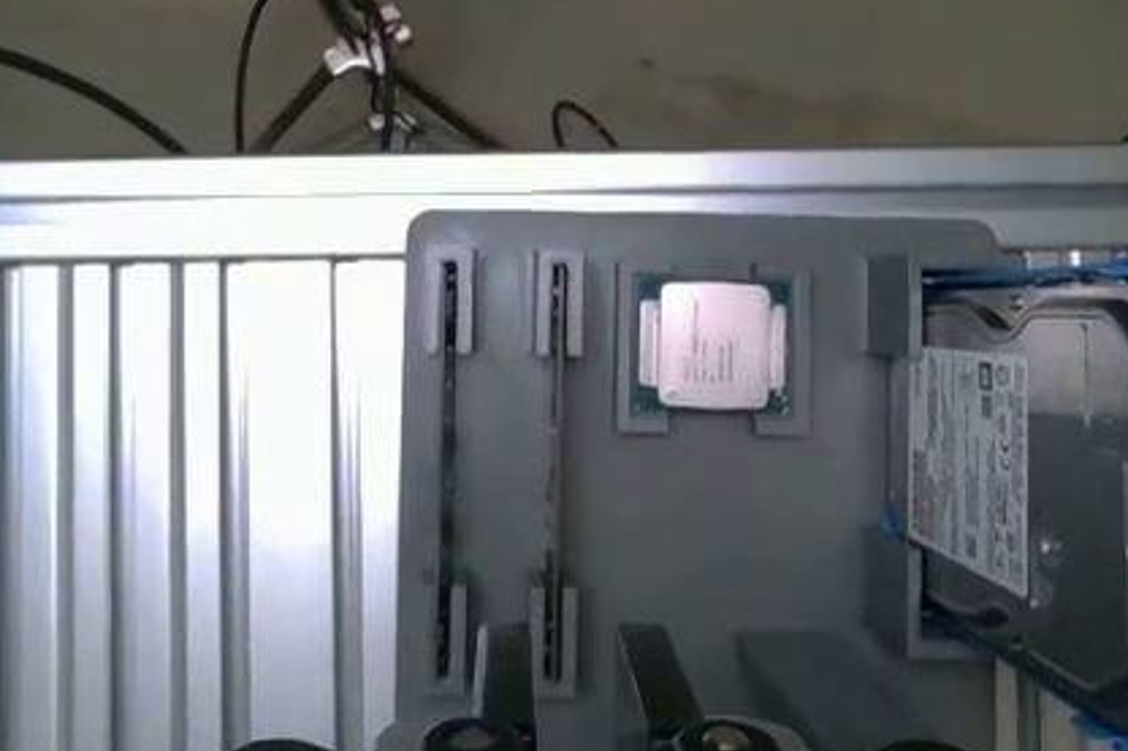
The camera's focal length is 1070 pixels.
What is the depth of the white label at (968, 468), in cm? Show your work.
Physical size: about 6.1 cm
Edges: (968, 353), (968, 567)
Size in pixels = 567 - 353 = 214 px
Depth = focal length * physical size / size in pixels = 1070 * 6.1 / 214 = 30.5 cm
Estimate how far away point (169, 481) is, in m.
0.376
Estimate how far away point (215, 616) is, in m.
0.372
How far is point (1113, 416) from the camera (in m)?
0.238
